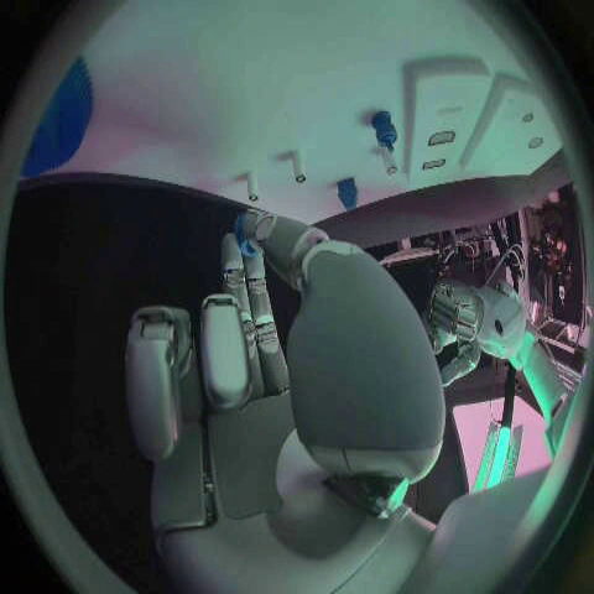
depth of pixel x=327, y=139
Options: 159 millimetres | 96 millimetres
96 millimetres
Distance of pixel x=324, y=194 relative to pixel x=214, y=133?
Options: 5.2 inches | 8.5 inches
5.2 inches
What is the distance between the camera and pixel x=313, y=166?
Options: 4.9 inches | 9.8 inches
4.9 inches
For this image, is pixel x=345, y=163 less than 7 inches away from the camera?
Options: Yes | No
Yes
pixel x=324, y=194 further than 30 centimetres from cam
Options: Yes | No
No
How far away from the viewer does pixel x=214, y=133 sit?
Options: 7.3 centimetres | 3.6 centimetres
7.3 centimetres
